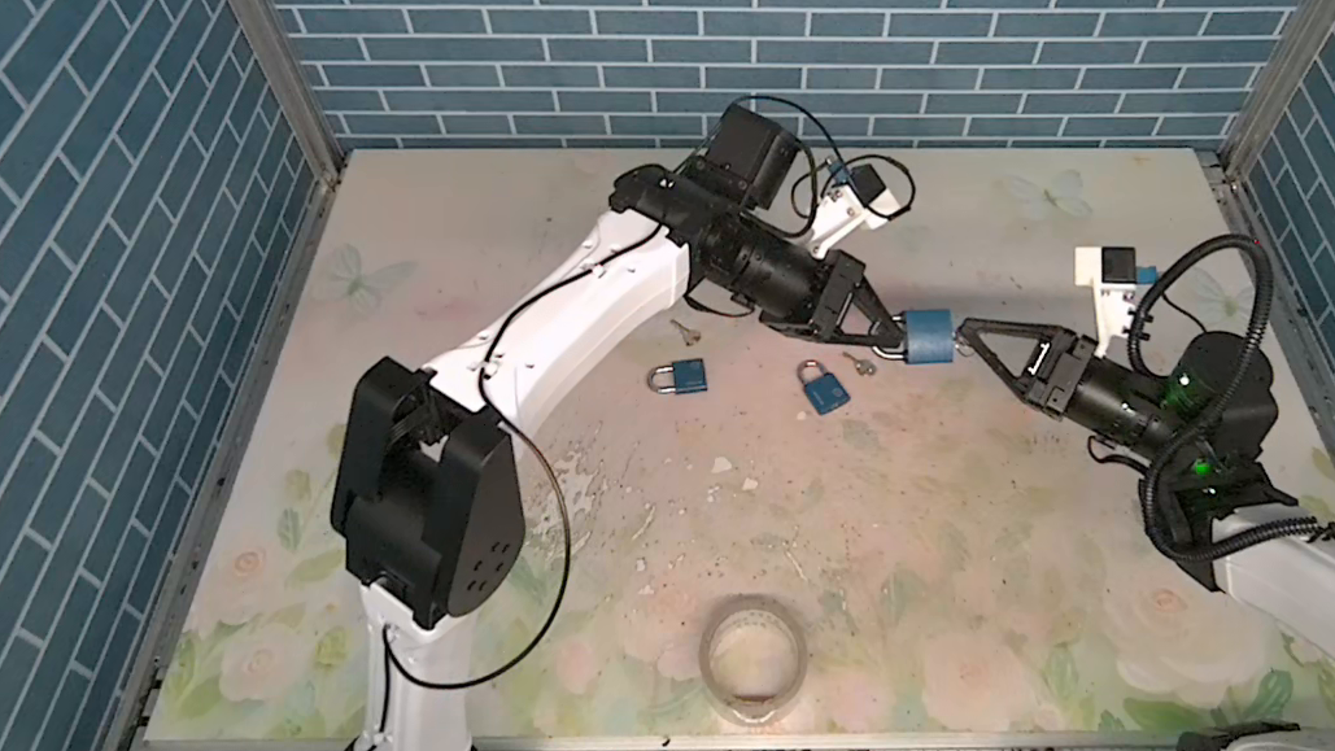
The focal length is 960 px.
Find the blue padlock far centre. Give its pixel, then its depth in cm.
(827, 393), 100.1 cm
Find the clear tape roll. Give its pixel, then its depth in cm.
(754, 651), 84.8 cm
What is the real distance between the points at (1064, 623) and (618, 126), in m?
0.774
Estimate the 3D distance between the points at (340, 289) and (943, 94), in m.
0.761
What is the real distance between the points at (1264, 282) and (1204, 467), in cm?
14.6
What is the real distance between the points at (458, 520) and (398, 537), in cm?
5.2
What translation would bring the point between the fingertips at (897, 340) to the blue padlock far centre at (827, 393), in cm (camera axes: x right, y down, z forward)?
-4.0, 7.8, 21.6
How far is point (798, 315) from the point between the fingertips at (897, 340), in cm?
10.5
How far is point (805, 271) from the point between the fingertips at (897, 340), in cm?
11.0
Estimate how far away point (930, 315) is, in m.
0.788
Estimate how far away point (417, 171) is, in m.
1.237
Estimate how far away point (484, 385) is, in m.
0.516
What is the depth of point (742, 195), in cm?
68.9
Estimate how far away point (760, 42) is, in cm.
113.7
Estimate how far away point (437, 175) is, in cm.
123.5
